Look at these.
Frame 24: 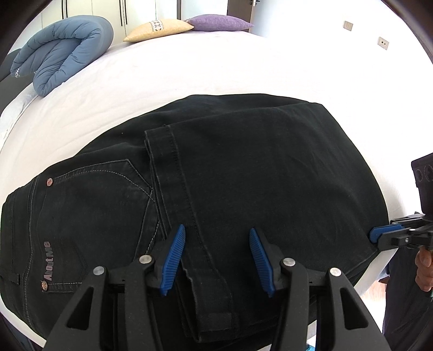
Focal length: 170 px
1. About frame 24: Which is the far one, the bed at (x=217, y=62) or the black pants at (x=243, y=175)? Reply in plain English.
Of the bed at (x=217, y=62) and the black pants at (x=243, y=175), the camera is farther from the bed.
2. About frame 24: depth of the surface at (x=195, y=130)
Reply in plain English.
Relative to the camera, the surface at (x=195, y=130) sits at a depth of 6.2 inches.
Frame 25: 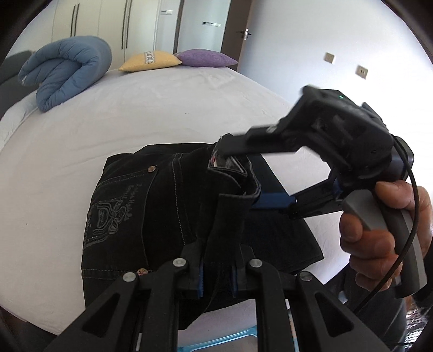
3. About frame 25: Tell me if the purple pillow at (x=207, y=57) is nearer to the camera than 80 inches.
Yes.
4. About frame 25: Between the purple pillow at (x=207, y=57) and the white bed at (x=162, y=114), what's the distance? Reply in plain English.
The distance separating the purple pillow at (x=207, y=57) and the white bed at (x=162, y=114) is roughly 32.5 inches.
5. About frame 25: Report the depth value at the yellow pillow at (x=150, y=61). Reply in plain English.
The yellow pillow at (x=150, y=61) has a depth from the camera of 30.5 inches.
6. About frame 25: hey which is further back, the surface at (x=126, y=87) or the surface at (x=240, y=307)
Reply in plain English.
Measured from the camera, the farther of the surface at (x=126, y=87) and the surface at (x=240, y=307) is the surface at (x=126, y=87).
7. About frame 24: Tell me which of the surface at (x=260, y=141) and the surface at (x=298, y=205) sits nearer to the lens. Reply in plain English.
Comparing the surface at (x=260, y=141) with the surface at (x=298, y=205), the nearer to the camera is the surface at (x=298, y=205).
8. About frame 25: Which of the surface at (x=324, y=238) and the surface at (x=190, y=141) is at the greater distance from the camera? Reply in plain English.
Of the surface at (x=324, y=238) and the surface at (x=190, y=141), the more distant from the viewpoint is the surface at (x=190, y=141).
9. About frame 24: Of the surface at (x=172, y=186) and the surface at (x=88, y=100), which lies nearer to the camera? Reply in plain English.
Between the surface at (x=172, y=186) and the surface at (x=88, y=100), the one closer to the camera is the surface at (x=172, y=186).
